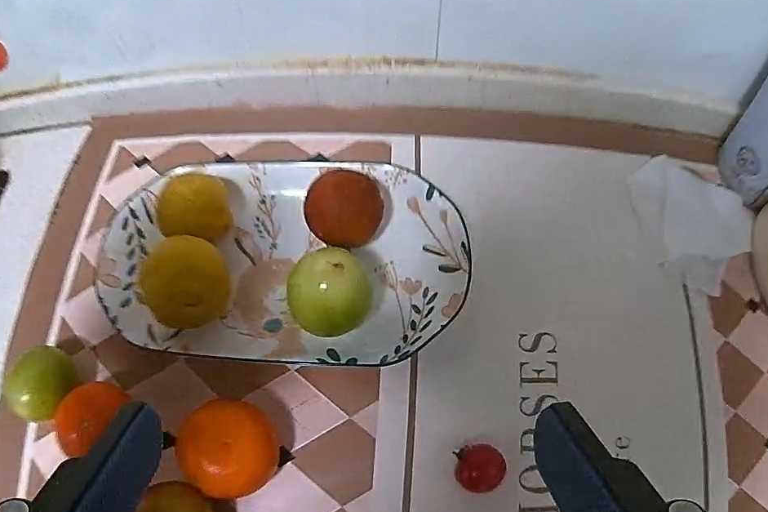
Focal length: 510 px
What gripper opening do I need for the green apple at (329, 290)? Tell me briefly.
Probably around 50 millimetres.
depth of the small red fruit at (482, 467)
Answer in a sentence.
The depth is 278 millimetres.
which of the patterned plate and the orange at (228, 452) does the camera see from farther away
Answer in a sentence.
The patterned plate is further away.
